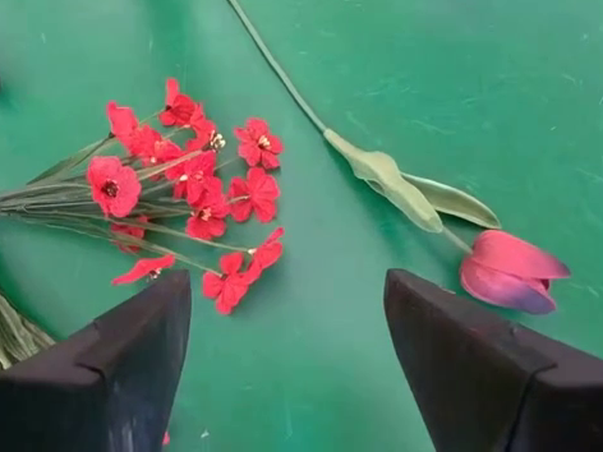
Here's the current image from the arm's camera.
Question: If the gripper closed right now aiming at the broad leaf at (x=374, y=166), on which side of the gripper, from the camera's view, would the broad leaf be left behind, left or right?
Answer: Right

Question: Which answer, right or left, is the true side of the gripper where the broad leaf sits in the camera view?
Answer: Right

